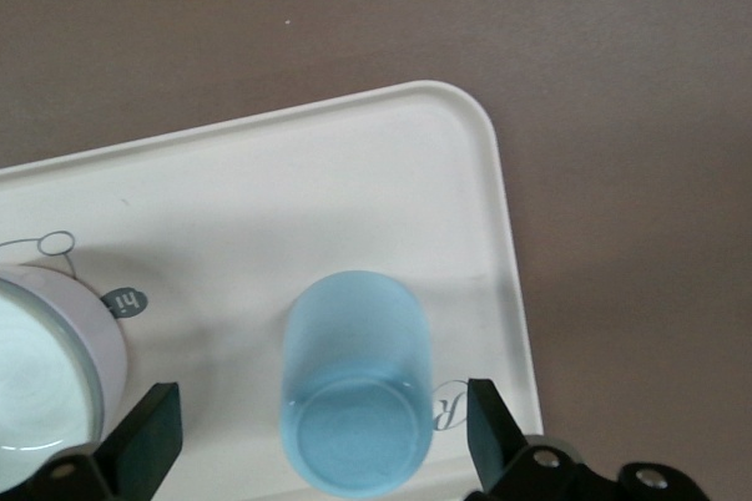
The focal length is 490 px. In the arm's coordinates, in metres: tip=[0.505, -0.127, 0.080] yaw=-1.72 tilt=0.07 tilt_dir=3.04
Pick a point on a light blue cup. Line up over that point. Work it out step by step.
Light blue cup: pixel (357, 420)
Where the gripper would land: (326, 390)
Gap right in the image ~ 0.011 m
Gap up in the image ~ -0.010 m
Image right, in the arm's axes = (cos(yaw), sin(yaw)) = (cos(-1.72), sin(-1.72)) = (-0.149, -0.989)
Image up, in the arm's axes = (-sin(yaw), cos(yaw)) = (0.989, -0.149)
Move = gap right * image right + gap up * image up = 0.011 * (-0.149, -0.989) + (-0.010) * (0.989, -0.149) = (-0.012, -0.009) m
New position = tip + move = (0.505, -0.127) + (-0.012, -0.009) = (0.493, -0.136) m
Length of the move = sqrt((-0.012)**2 + (-0.009)**2) = 0.015 m
Lined up before moving (within 0.02 m)? 0.015 < 0.02, so yes
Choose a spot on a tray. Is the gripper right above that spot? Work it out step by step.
Tray: pixel (201, 227)
Where the gripper would land: (326, 390)
Gap right in the image ~ -0.067 m
Gap up in the image ~ 0.041 m
Image right, in the arm's axes = (cos(yaw), sin(yaw)) = (cos(-1.72), sin(-1.72)) = (-0.149, -0.989)
Image up, in the arm's axes = (-sin(yaw), cos(yaw)) = (0.989, -0.149)
Move = gap right * image right + gap up * image up = -0.067 * (-0.149, -0.989) + 0.041 * (0.989, -0.149) = (0.051, 0.060) m
New position = tip + move = (0.505, -0.127) + (0.051, 0.060) = (0.556, -0.067) m
Length of the move = sqrt(0.051**2 + 0.060**2) = 0.079 m
Lined up (within 0.02 m)? 0.079 >= 0.02, so no
